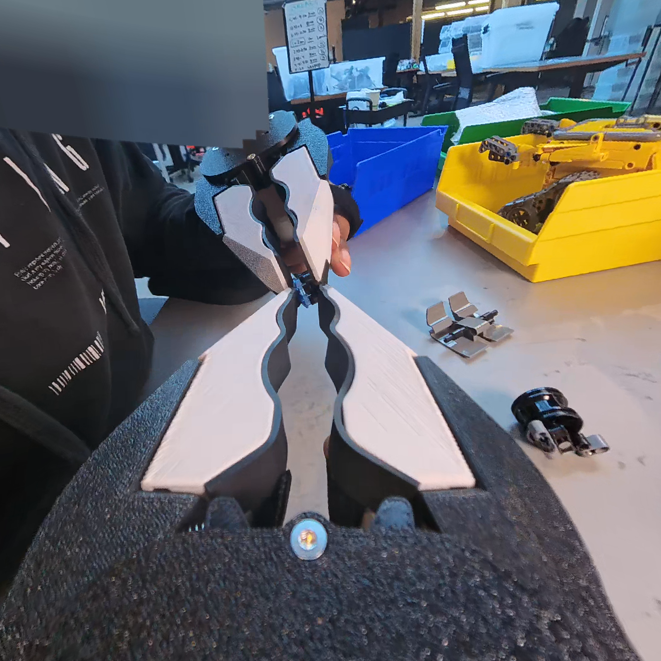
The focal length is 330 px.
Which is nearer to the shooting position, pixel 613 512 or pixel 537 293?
pixel 613 512

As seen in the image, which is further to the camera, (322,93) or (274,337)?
(322,93)

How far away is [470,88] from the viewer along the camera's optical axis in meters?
2.982

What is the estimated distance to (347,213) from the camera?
0.718 ft

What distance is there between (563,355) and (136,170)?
0.464 meters

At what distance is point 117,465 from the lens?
0.065 meters

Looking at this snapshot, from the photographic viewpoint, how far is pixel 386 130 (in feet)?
2.138

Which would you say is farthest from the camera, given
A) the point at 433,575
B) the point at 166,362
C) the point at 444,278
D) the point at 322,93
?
the point at 322,93

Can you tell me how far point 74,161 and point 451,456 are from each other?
34.1cm

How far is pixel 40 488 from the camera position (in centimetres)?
18.9

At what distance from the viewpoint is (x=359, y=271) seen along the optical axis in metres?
0.413

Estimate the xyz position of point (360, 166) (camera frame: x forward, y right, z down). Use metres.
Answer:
(0.426, 0.038, -0.212)

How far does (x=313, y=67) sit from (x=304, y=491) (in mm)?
2438

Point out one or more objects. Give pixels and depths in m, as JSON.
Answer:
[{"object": "black wheel assembly", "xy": [556, 425], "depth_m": 0.197}, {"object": "yellow bin", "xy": [582, 236], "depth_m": 0.323}, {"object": "blue bin", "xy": [384, 167], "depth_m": 0.475}]

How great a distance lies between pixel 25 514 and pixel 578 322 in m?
0.422

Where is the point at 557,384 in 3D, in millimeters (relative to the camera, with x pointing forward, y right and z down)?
(250, 162, 38)

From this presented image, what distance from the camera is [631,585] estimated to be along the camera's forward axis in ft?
0.517

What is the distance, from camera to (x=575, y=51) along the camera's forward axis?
436.0 centimetres
